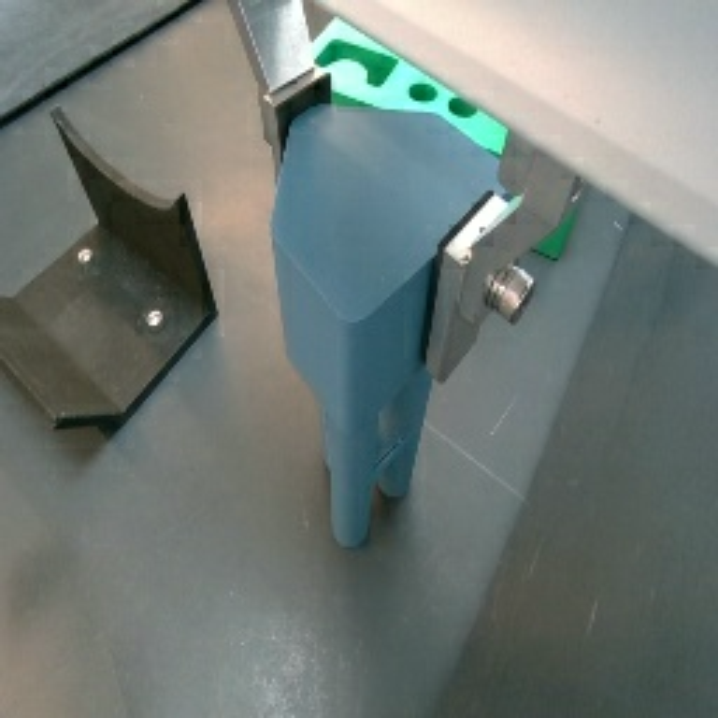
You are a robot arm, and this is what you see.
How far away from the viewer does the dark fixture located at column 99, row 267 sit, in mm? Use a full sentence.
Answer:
The range from the camera to the dark fixture located at column 99, row 267 is 305 millimeters.
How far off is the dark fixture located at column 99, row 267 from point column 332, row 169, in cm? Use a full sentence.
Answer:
As the crow flies, point column 332, row 169 to the dark fixture located at column 99, row 267 is 25 centimeters.
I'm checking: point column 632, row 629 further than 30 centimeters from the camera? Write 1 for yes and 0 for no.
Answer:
0
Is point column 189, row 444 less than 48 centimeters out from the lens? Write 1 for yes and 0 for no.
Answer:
1
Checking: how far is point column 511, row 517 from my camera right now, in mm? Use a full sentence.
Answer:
From the lens, point column 511, row 517 is about 230 millimeters away.
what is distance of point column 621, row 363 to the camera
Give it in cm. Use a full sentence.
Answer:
From where the picture was taken, point column 621, row 363 is about 24 centimeters away.
